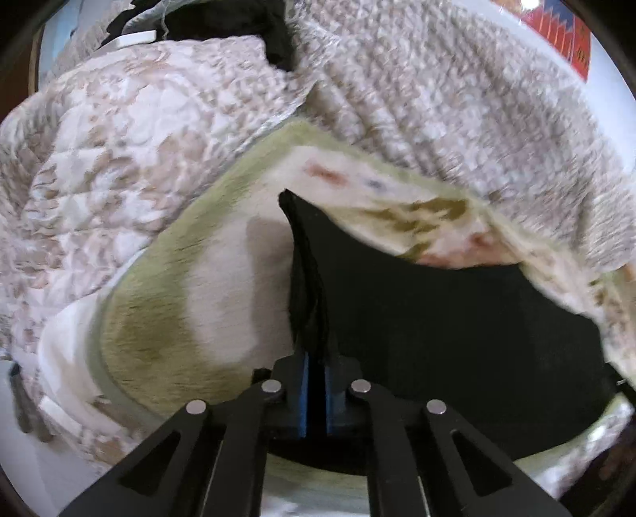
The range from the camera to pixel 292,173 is 0.259 m.
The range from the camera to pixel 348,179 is 0.304 m.
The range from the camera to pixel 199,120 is 0.176 m.
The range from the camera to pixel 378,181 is 0.337 m.
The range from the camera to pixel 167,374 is 0.105 m.
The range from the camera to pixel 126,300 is 0.118 m.
